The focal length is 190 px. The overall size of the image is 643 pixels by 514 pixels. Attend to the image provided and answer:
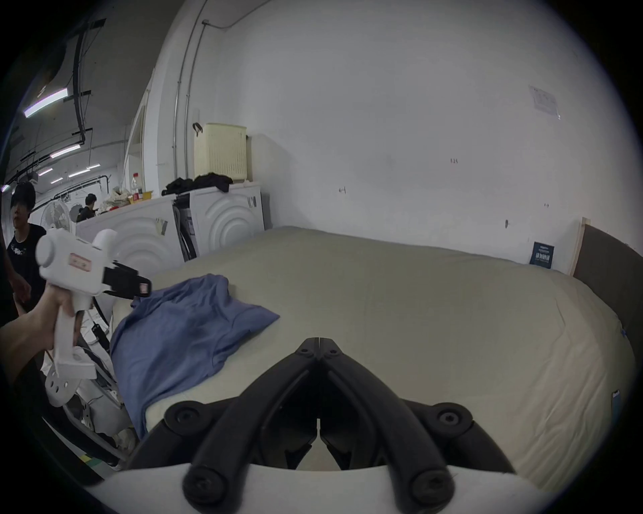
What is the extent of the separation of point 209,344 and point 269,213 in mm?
1290

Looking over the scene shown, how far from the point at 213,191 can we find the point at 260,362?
0.999m

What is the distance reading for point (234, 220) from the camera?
1.121 m

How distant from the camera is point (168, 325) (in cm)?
36.7

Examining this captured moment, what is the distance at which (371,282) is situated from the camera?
0.556m

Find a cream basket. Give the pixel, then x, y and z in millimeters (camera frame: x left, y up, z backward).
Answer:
(221, 153), at (717, 749, -1116)

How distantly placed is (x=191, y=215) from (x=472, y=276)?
1.321 m

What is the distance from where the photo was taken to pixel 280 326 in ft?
1.296

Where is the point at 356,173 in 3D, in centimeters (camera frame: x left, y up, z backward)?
(-20.2, 48.9, -102.4)

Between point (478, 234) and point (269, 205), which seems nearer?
point (478, 234)

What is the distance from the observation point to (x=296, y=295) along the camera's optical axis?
50.8cm

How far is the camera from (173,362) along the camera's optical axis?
0.866 feet

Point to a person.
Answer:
(20, 251)

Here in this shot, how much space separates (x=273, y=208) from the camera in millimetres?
1441

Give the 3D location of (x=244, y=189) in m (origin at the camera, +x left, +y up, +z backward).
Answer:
(0.511, 0.452, -1.143)

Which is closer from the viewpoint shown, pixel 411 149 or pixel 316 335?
pixel 316 335

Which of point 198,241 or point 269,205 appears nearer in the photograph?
point 198,241

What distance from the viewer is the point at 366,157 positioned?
96.1 centimetres

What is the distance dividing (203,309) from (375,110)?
1211 mm
